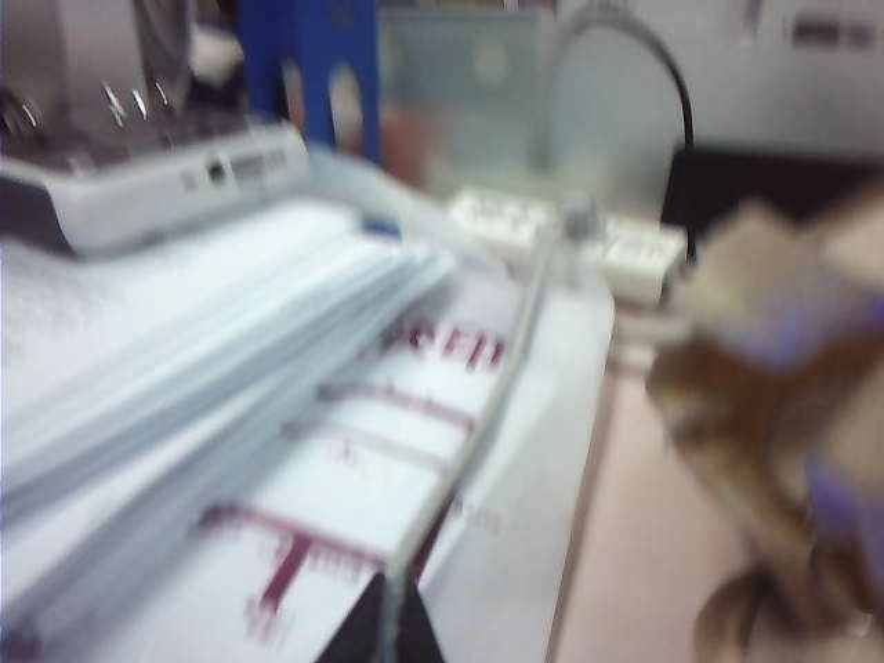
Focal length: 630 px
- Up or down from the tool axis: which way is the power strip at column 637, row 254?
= down
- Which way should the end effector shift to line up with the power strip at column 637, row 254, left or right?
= right
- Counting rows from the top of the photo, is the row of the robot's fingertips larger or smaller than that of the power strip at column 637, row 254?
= larger
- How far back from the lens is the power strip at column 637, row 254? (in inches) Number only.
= 18.0
